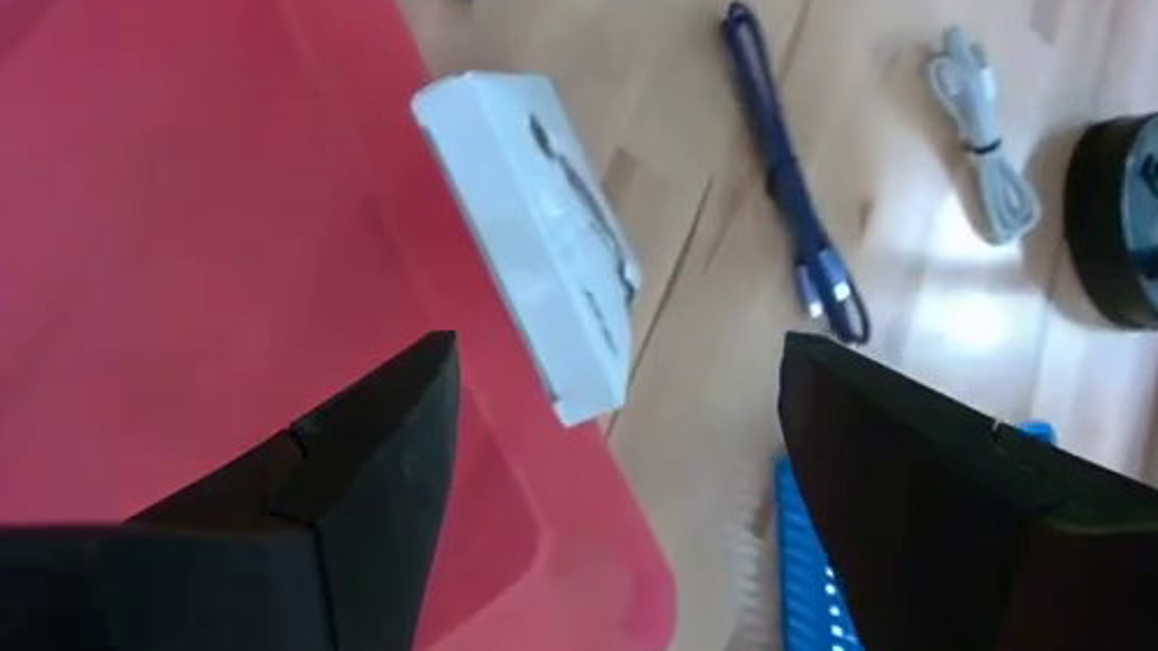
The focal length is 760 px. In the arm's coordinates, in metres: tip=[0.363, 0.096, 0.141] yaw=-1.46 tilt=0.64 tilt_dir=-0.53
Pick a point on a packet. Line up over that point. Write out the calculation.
Packet: pixel (533, 247)
Going straight down, the gripper lands at: (404, 355)
Error right in the picture ≈ 0.009 m
Error up in the picture ≈ 0.025 m
Picture right, in the arm's axes = (cos(yaw), sin(yaw)) = (cos(-1.46), sin(-1.46)) = (0.111, -0.994)
Picture up, in the arm's axes = (-sin(yaw), cos(yaw)) = (0.994, 0.111)
Move = error right × picture right + error up × picture up = 0.009 × (0.111, -0.994) + 0.025 × (0.994, 0.111) = (0.026, -0.006) m
Goal = tip + move = (0.363, 0.096) + (0.026, -0.006) = (0.389, 0.090) m
Distance to move = √(0.026² + (-0.006)²) = 0.027 m
Lined up already (within 0.02 m)? 0.027 ≥ 0.02, so no
